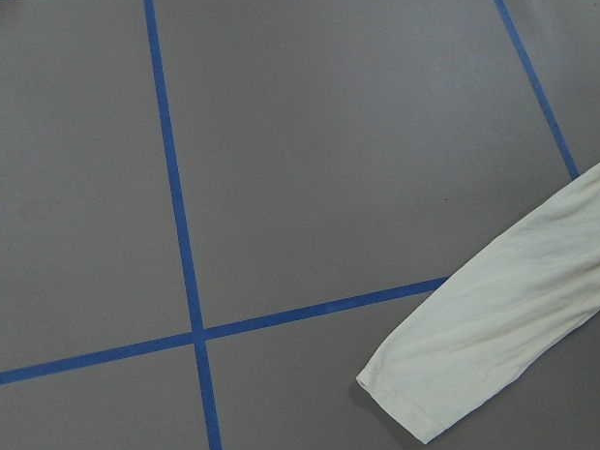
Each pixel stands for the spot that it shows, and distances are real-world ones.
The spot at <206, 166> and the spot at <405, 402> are 28.3 centimeters apart.
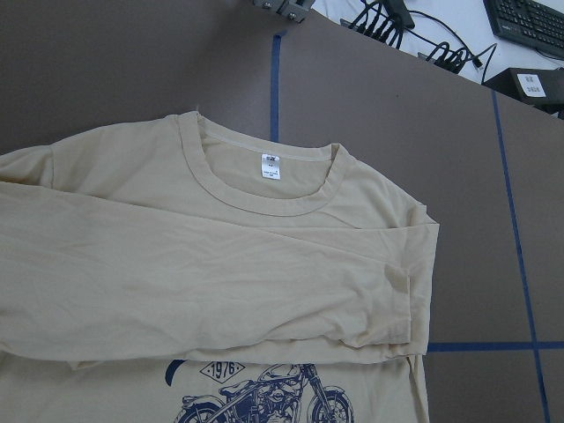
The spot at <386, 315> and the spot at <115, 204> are 28.5 centimeters apart.
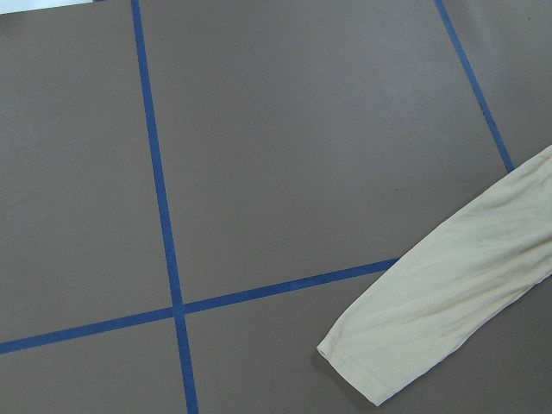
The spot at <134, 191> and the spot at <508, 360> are 42.7 centimeters apart.
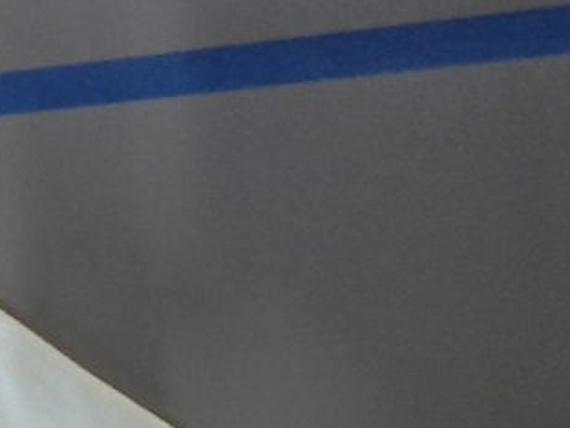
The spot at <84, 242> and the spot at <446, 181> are 8.3 centimeters apart.
